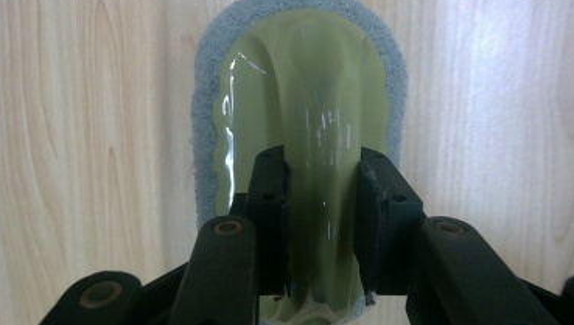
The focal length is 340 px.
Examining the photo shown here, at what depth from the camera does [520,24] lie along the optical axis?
6.98 inches

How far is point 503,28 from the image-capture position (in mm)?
179

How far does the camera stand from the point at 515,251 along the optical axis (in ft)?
0.635

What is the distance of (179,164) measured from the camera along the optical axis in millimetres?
228

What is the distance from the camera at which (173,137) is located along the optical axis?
8.87 inches

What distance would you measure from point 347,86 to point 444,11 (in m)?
0.128

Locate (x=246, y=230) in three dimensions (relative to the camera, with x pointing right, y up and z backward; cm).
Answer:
(-0.9, -1.5, -7.2)

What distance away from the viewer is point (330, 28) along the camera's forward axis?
0.315ft

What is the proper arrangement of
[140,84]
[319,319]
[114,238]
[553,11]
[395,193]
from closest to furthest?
[395,193] < [319,319] < [553,11] < [140,84] < [114,238]

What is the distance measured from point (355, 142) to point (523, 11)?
15.1 cm

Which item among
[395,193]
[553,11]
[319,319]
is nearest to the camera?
[395,193]

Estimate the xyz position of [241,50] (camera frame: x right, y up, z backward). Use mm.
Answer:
(-14, 35, -104)

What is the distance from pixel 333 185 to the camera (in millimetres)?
93

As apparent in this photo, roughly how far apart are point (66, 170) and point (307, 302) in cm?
22.6

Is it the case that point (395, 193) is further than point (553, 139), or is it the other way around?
point (553, 139)

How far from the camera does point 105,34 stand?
0.223 metres

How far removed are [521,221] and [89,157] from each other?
0.282 meters

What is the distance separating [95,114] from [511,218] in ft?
0.895

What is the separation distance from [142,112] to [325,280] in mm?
183

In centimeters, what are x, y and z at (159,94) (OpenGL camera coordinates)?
(-8.4, 4.5, -22.2)

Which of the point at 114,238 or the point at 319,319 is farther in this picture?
the point at 114,238

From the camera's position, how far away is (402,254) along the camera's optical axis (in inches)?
3.10

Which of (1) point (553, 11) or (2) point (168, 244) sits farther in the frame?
(2) point (168, 244)
